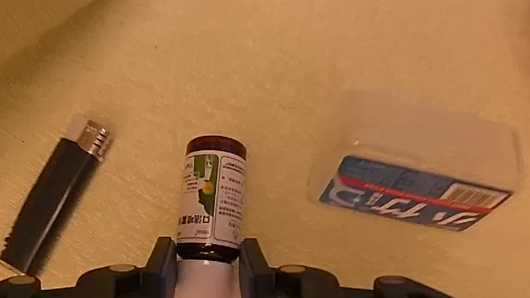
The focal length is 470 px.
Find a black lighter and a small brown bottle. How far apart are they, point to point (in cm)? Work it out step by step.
Black lighter: pixel (57, 201), depth ≈ 20.9 cm
Small brown bottle: pixel (213, 201), depth ≈ 15.7 cm
Difference across the image ≈ 7.3 cm
Depth difference = 20.9 - 15.7 = 5.2 cm
Straight-line distance = √(difference across the image² + depth difference²) = √(7.3² + 5.2²) = 9.0 cm
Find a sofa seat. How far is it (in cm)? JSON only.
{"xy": [345, 22], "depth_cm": 26.8}
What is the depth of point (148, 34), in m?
0.263
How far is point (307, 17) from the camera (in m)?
0.270
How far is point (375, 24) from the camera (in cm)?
26.8
